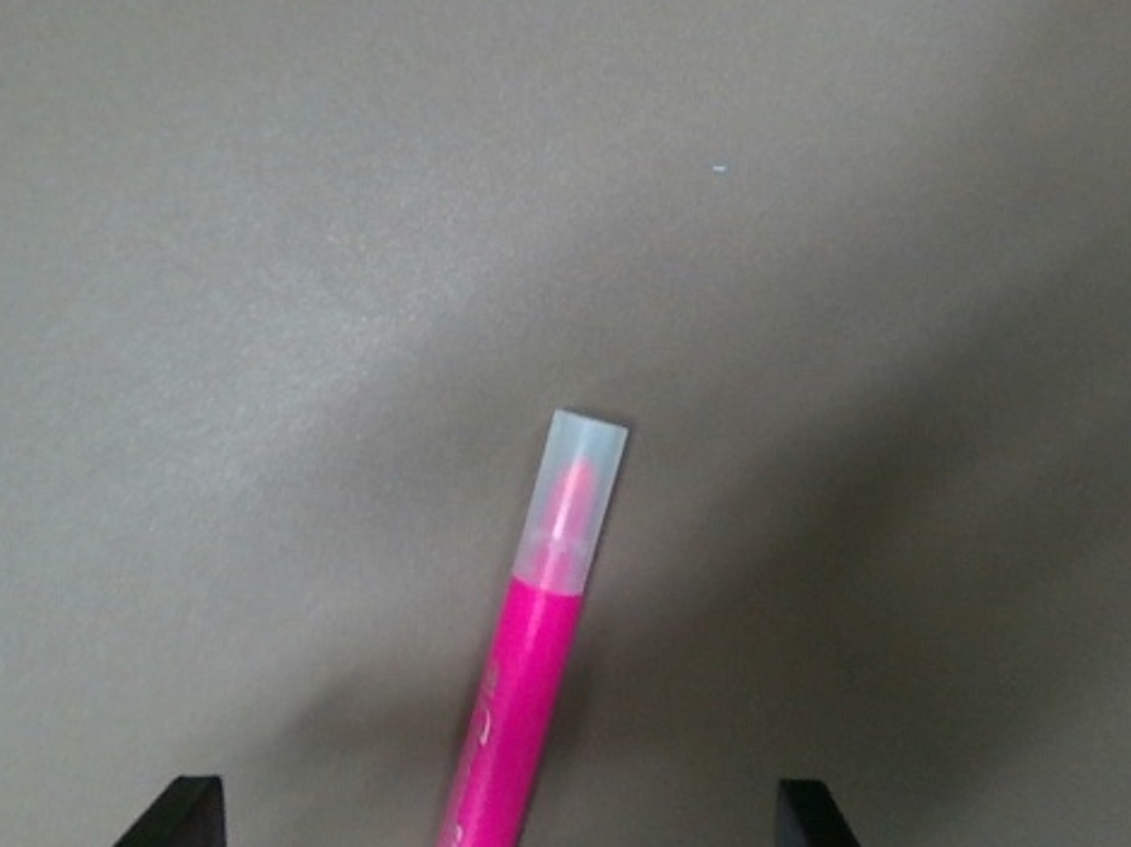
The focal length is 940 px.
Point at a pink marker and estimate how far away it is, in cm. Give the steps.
Location: (514, 732)
Edge pixels: (473, 709), (548, 729)
Span in the image = sqrt((548 - 473)**2 + (729 - 709)**2) = 78 px
Real span ~ 1.6 cm
Depth = focal length * real span / span in the image = 940 * 1.6 / 78 = 19.3 cm
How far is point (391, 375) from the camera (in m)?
0.190
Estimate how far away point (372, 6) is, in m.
0.185
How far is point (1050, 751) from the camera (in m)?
0.204
